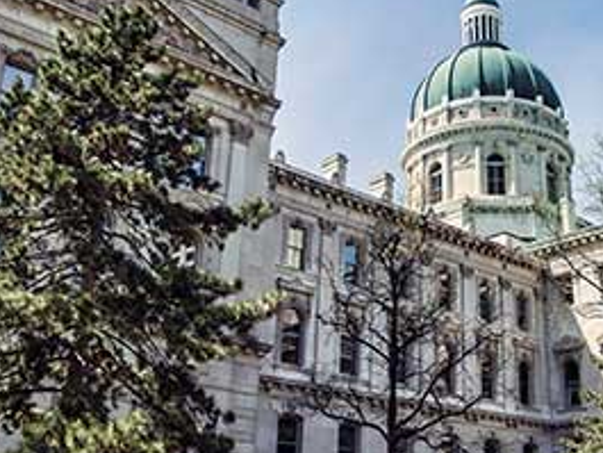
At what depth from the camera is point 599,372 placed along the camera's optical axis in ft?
110

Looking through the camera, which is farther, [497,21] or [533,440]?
[497,21]

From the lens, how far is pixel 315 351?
28189 millimetres

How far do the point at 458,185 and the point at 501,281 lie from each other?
39.8ft

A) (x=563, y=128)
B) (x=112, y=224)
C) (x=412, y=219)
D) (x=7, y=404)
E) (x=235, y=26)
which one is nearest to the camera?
(x=7, y=404)

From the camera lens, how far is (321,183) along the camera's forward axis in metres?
30.0

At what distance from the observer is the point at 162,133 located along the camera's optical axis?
15.2 metres

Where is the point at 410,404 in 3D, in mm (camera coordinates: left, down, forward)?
(-3672, 5909, 27719)

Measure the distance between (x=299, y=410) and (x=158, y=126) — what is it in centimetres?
1433

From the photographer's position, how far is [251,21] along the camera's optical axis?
1005 inches

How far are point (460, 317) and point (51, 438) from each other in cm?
2328

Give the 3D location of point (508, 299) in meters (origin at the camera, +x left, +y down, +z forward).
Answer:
(-8.92, 3.13, 35.36)

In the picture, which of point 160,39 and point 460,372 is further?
point 460,372

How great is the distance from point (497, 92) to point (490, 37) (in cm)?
951

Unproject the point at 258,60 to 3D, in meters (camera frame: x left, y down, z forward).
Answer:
(1.24, -4.99, 25.48)

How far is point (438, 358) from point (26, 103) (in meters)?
19.2

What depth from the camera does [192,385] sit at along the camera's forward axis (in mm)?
13802

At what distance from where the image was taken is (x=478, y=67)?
50380 millimetres

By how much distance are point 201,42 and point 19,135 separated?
1063 centimetres

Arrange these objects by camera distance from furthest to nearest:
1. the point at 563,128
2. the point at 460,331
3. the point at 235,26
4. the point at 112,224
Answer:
the point at 563,128 > the point at 460,331 > the point at 235,26 > the point at 112,224

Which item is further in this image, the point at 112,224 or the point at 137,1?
the point at 137,1

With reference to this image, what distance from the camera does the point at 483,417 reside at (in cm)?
3143

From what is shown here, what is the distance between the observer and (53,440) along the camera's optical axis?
38.4 ft
